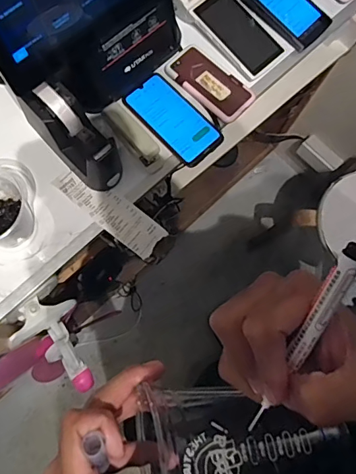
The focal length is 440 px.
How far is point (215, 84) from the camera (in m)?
0.691
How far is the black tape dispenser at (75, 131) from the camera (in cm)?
60.6
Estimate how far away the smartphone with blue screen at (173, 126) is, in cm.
68.1
